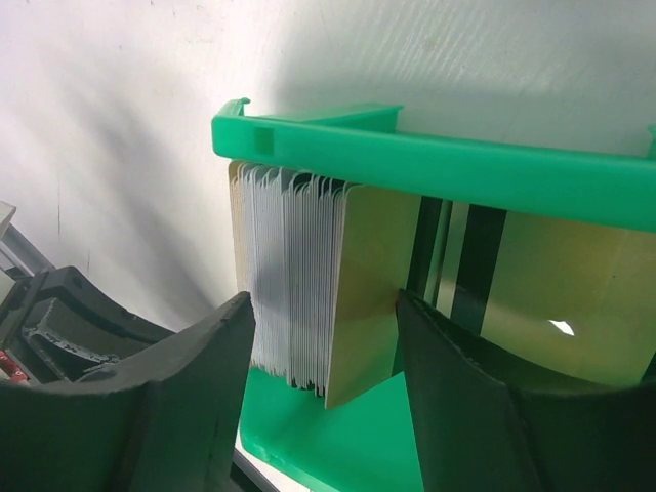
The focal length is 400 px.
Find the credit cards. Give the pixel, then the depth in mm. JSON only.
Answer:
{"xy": [297, 277], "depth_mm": 127}

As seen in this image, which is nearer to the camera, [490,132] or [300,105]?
[490,132]

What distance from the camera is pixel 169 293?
0.280 metres

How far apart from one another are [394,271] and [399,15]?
9.0 cm

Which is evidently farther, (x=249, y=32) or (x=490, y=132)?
(x=249, y=32)

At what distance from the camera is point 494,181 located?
76 millimetres

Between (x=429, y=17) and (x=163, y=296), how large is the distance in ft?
0.798

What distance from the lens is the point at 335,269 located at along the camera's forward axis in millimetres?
120

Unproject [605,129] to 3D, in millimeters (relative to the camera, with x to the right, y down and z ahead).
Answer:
(87, -37, 120)

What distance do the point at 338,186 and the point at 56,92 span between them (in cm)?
25.0

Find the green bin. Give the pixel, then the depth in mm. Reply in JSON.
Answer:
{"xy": [431, 164], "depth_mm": 79}

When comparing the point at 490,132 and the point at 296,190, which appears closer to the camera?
the point at 296,190

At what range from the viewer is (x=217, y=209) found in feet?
0.744

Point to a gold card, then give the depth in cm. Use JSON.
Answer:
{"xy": [374, 288], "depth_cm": 13.0}

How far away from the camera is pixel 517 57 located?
12.5 centimetres

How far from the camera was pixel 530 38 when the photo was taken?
0.399 ft

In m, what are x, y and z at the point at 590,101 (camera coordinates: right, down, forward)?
(0.082, -0.045, 0.119)

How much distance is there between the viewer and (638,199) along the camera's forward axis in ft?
0.215

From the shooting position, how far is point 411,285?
14.6 centimetres

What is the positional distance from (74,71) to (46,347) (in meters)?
0.170
